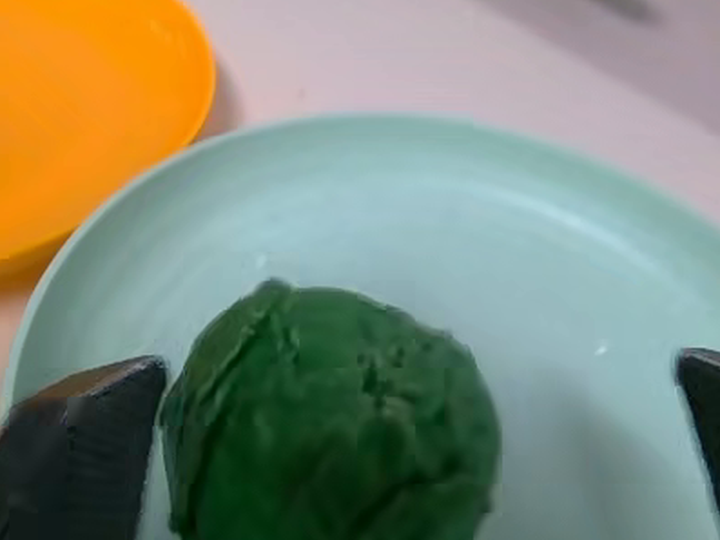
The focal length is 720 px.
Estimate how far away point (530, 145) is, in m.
0.220
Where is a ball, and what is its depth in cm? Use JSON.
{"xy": [330, 444], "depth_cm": 9.2}
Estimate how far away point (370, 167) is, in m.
0.218
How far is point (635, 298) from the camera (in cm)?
20.5
